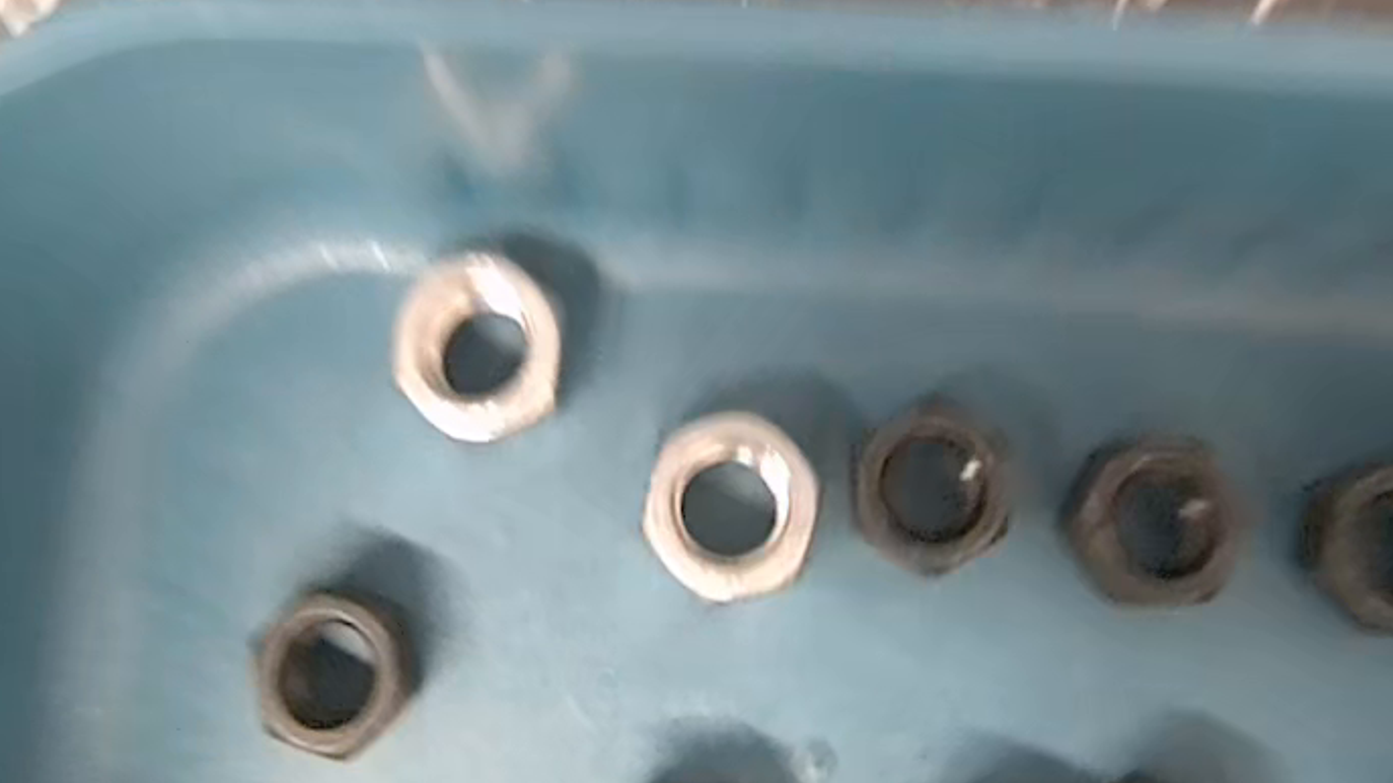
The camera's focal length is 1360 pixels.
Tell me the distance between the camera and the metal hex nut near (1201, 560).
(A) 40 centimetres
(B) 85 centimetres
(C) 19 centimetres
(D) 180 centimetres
(C) 19 centimetres
